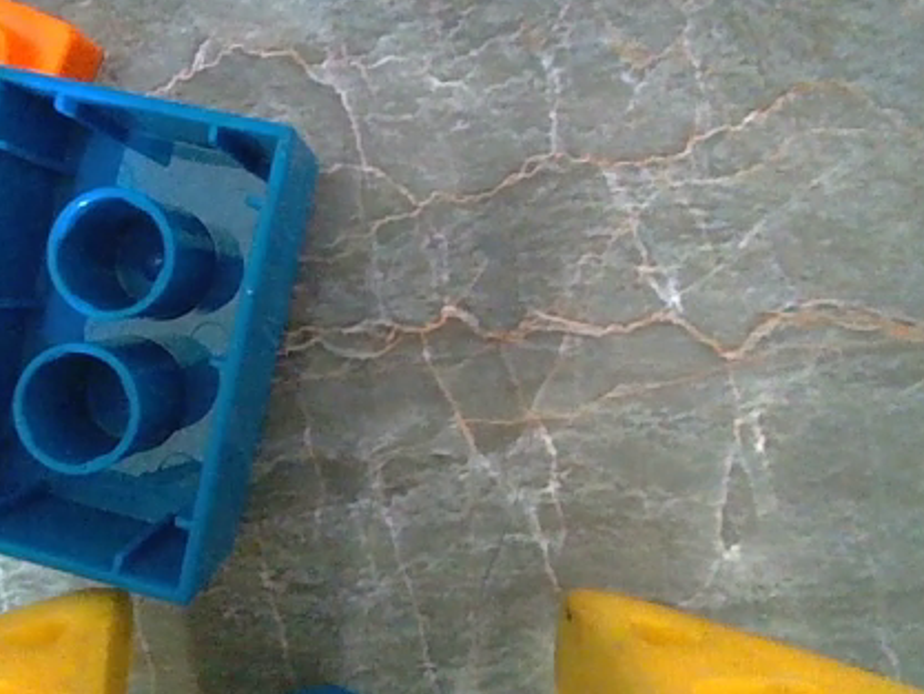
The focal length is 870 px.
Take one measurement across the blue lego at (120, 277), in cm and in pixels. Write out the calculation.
Actual size: about 4.8 cm
Endpoints: (58, 566), (159, 100)
Apparent size = sqrt((159 - 58)^2 + (566 - 100)^2) = 477 px
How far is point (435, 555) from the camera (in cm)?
10.4
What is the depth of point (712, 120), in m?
0.101
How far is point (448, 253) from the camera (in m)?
0.104
